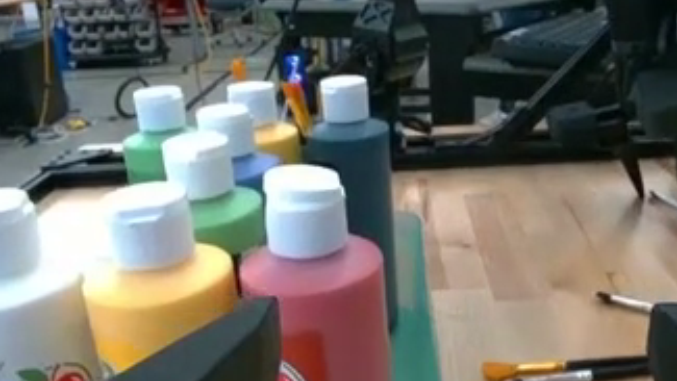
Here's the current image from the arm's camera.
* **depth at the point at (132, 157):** 42.5 centimetres.
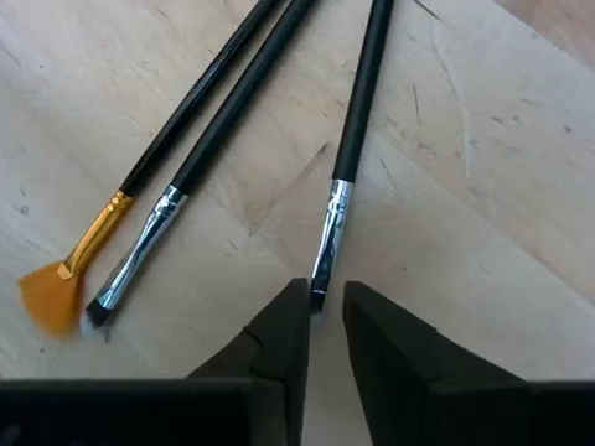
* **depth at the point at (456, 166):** 11.0 centimetres.
